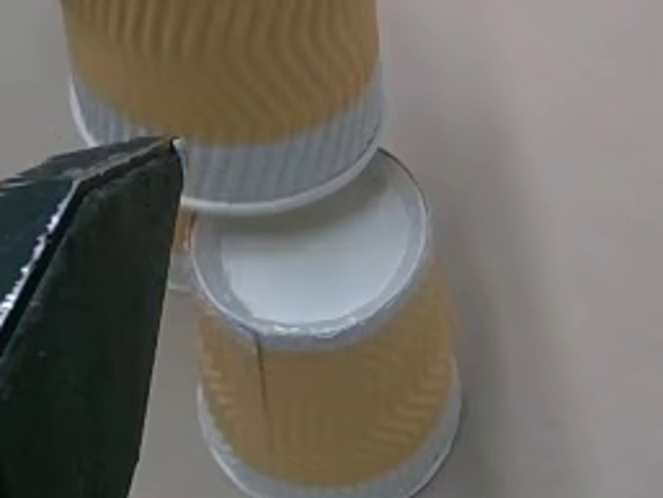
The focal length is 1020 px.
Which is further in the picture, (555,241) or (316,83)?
(555,241)

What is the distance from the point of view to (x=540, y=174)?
0.326 metres

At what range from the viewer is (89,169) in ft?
0.272

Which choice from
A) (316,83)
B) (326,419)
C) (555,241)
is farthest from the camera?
(555,241)

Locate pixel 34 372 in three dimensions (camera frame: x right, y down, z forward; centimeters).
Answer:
(-1.9, 0.8, 6.7)

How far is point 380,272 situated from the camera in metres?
0.218

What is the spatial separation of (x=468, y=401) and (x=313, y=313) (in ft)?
0.287

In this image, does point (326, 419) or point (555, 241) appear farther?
point (555, 241)

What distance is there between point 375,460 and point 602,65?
17.2 centimetres

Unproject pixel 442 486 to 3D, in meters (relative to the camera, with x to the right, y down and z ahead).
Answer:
(0.029, 0.061, 0.274)

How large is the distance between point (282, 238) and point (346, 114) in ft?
0.103

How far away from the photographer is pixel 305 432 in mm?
242

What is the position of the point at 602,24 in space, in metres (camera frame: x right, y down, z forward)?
(0.099, -0.082, 0.361)

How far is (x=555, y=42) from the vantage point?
358 millimetres

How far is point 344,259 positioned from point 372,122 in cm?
3.0

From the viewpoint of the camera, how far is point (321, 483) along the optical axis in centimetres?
25.9

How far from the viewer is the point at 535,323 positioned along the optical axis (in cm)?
29.7

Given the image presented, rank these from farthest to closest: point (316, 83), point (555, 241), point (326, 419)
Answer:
point (555, 241) > point (326, 419) > point (316, 83)

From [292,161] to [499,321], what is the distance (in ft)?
0.368

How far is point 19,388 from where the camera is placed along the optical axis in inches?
2.58

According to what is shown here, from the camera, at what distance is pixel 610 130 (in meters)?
0.335

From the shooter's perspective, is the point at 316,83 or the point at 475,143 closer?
the point at 316,83
